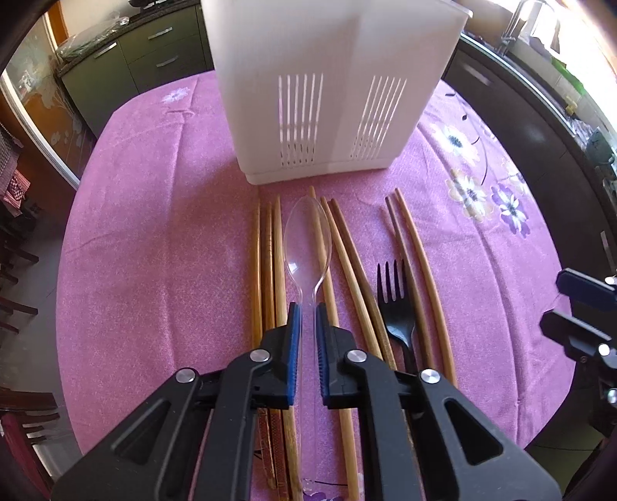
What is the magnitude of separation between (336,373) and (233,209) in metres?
0.14

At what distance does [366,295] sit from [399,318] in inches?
1.13

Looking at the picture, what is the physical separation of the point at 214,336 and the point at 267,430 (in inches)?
2.78

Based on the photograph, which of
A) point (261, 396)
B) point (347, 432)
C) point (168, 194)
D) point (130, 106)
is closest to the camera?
point (261, 396)

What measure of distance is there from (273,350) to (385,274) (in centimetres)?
10.4

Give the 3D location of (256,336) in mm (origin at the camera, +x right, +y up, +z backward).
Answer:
(-31, -52, -138)

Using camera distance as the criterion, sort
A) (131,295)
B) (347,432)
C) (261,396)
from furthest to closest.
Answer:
(131,295) → (347,432) → (261,396)

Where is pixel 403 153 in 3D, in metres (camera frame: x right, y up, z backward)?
(0.097, 0.098, -0.208)

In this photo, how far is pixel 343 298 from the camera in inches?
6.02

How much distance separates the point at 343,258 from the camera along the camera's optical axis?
0.16 m

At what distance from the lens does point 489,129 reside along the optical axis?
0.842 feet

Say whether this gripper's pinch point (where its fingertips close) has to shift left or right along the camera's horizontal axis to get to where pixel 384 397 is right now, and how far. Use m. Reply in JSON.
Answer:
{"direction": "right", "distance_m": 0.023}

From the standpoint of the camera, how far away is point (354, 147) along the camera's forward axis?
0.16 m

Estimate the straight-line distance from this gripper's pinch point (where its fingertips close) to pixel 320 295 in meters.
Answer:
0.03

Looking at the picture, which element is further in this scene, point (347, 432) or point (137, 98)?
point (137, 98)

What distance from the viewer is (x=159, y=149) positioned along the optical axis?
198 millimetres

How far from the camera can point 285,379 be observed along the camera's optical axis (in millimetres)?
71

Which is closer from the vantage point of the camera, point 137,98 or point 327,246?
point 327,246

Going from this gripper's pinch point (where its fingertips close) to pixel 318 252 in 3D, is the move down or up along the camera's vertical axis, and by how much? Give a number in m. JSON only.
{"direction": "up", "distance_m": 0.035}

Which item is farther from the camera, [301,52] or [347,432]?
[347,432]

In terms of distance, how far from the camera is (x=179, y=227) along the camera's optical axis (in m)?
0.17

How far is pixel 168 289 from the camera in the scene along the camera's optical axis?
0.15m

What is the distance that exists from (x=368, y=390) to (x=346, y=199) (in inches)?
5.80

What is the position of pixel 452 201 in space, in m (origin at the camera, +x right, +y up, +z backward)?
(0.139, 0.048, -0.191)

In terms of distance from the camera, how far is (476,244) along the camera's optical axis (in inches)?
6.90

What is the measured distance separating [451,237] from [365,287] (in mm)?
95

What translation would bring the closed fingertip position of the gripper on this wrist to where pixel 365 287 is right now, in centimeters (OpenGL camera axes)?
(3.9, 1.2, -2.3)
